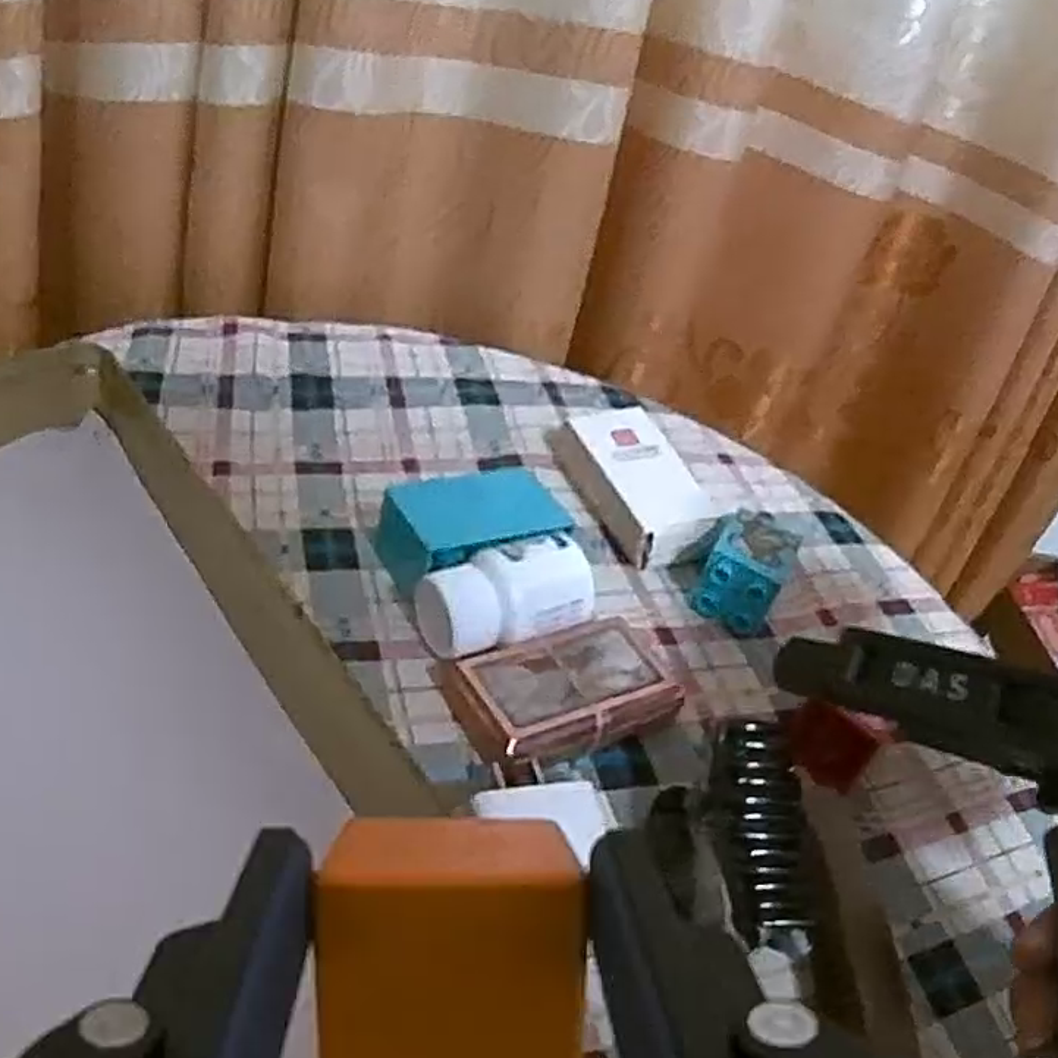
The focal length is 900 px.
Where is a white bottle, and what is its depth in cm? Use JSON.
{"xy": [526, 589], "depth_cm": 30.0}
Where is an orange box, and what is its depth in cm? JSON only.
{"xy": [443, 926], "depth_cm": 11.2}
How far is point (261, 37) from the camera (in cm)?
38.2
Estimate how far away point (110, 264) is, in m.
0.46
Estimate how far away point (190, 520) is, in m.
0.30
